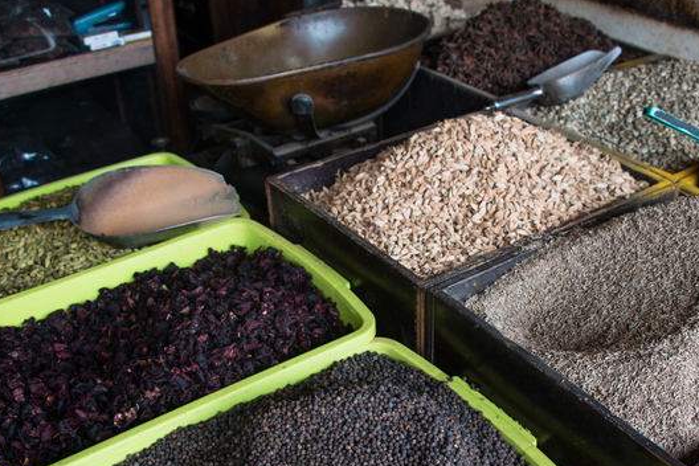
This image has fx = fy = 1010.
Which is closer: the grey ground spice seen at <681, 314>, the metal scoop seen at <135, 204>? grey ground spice
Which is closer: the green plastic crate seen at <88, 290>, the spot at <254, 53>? green plastic crate seen at <88, 290>
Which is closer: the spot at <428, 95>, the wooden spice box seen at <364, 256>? wooden spice box seen at <364, 256>
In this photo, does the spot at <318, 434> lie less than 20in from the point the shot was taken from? No.
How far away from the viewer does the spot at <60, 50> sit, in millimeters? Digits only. 1720
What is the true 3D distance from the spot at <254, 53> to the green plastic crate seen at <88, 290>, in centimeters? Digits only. 49.3
